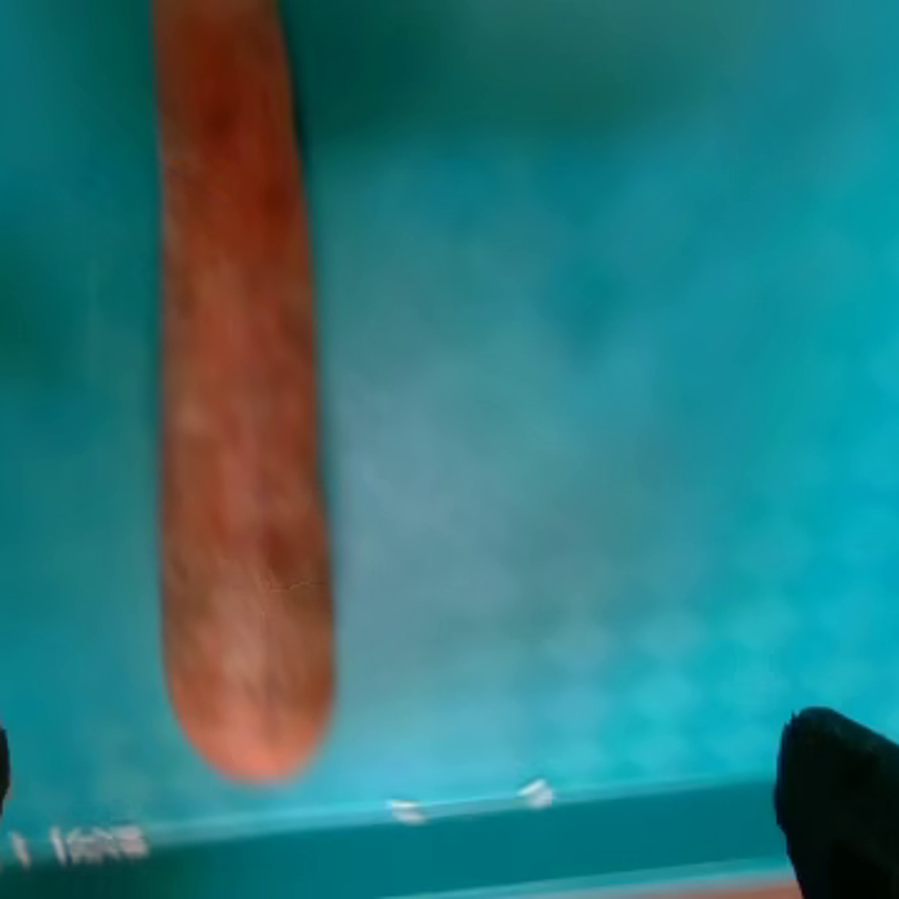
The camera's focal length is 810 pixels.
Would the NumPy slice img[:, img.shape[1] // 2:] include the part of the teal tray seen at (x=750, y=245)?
yes

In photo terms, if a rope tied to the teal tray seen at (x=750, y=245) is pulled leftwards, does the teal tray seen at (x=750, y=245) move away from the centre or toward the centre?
toward the centre

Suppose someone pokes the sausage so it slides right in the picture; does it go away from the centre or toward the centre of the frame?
toward the centre

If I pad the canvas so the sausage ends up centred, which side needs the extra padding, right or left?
left

